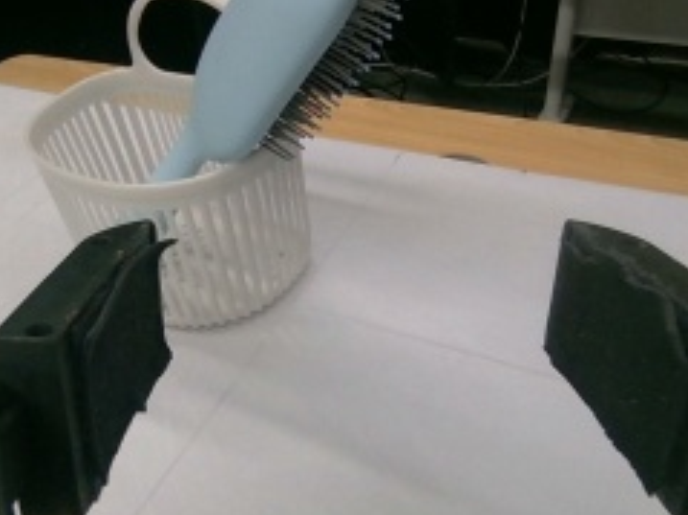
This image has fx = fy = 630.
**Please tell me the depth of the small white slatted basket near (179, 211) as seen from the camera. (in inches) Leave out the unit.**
9.9

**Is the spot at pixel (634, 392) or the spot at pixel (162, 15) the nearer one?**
spot at pixel (634, 392)

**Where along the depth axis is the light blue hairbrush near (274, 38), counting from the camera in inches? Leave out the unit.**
8.5

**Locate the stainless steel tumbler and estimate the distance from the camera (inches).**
not found

